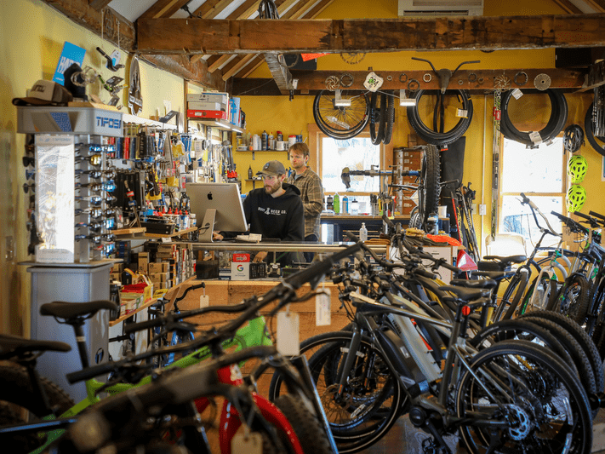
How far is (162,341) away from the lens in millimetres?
4196

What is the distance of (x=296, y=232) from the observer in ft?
17.6

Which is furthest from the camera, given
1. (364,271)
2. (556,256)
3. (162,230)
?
(556,256)

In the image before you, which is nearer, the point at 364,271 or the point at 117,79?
the point at 364,271

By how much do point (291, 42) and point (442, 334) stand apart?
3.16 metres

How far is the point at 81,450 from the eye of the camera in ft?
3.41

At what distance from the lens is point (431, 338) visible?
2.97m

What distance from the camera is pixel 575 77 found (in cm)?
792

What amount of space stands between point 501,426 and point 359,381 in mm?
734

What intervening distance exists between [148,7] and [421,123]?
4.66m

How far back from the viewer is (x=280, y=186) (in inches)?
214

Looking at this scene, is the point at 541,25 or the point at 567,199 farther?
the point at 567,199

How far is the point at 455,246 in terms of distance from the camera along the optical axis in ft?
17.8

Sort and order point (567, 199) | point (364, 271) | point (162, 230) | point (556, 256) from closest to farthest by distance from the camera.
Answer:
point (364, 271)
point (162, 230)
point (556, 256)
point (567, 199)

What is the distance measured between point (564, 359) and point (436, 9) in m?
7.52

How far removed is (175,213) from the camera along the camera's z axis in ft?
17.3

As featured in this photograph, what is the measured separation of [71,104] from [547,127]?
7342mm

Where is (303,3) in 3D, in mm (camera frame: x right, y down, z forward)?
(14, -3302, 8268)

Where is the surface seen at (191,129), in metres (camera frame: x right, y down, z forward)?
(-1.37, -1.21, 6.93)

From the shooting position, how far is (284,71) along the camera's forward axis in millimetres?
7422

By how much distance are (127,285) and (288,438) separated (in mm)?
2584

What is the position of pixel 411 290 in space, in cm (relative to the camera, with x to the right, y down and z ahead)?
(68, 40, 349)

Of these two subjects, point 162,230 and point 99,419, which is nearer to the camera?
point 99,419
